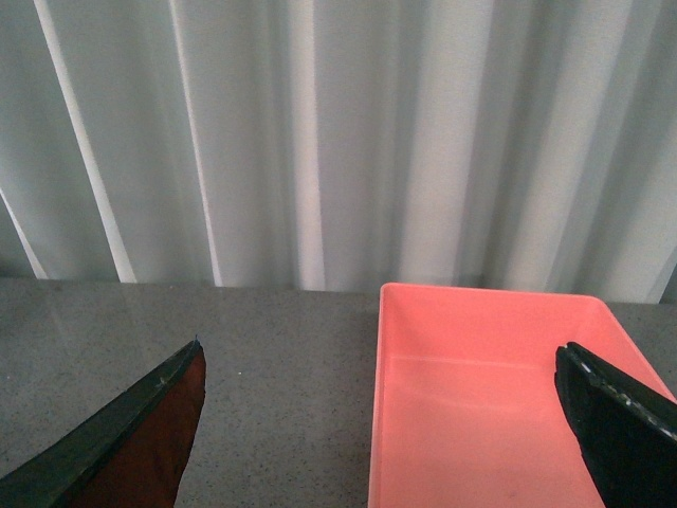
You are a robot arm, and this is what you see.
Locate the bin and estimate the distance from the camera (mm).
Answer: [477, 422], 439 mm
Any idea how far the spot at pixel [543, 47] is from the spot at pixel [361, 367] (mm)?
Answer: 439 mm
